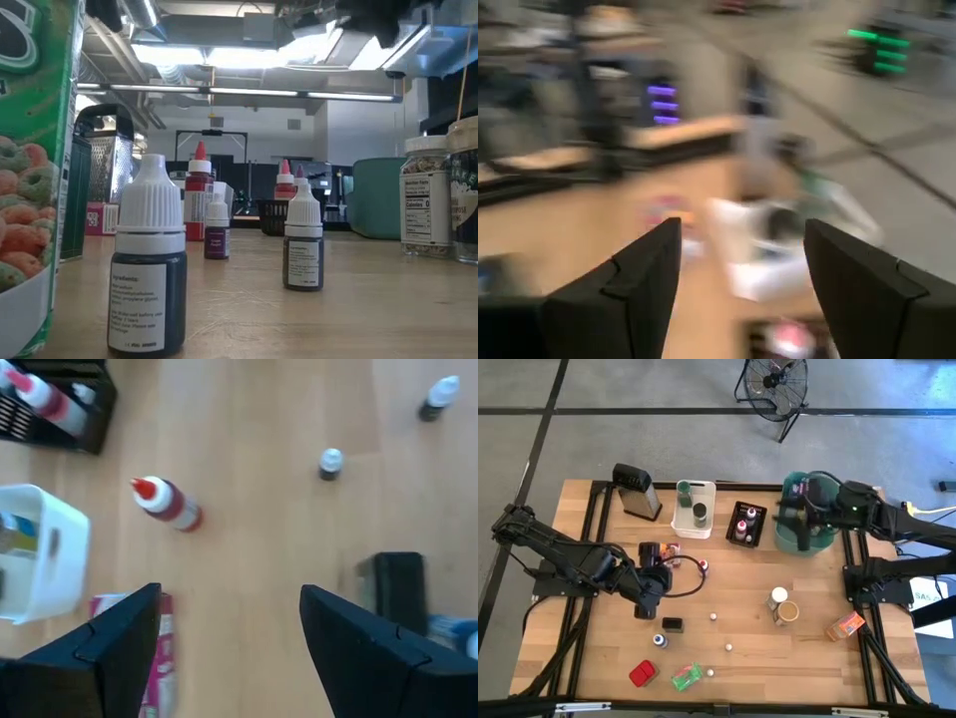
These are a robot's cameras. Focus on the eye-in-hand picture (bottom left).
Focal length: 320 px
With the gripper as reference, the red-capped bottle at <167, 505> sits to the left.
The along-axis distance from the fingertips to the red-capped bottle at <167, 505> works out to 17.0 centimeters.
